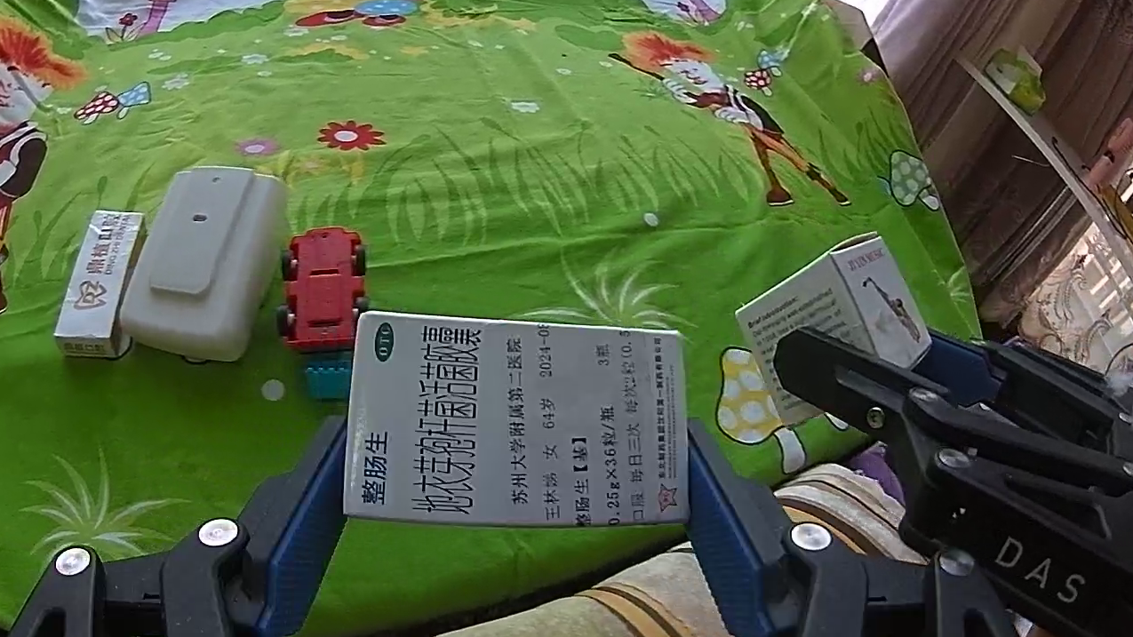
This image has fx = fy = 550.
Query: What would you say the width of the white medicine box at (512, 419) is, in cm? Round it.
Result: Measured across, the white medicine box at (512, 419) comes to 4 cm.
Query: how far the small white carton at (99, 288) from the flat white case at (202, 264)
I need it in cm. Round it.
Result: The flat white case at (202, 264) lies at a distance from the small white carton at (99, 288) of about 6 cm.
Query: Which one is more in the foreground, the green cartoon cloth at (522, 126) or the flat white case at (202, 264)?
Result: In the depth comparison of the green cartoon cloth at (522, 126) and the flat white case at (202, 264), the closer one is the flat white case.
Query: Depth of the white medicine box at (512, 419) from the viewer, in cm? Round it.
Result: Looking through the camera, the white medicine box at (512, 419) is about 10 cm away.
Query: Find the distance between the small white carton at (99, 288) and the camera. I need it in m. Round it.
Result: The small white carton at (99, 288) lies at roughly 0.20 m from the camera.
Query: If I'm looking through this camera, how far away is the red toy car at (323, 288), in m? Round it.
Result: Seen from the camera, the red toy car at (323, 288) lies at a depth of 0.21 m.
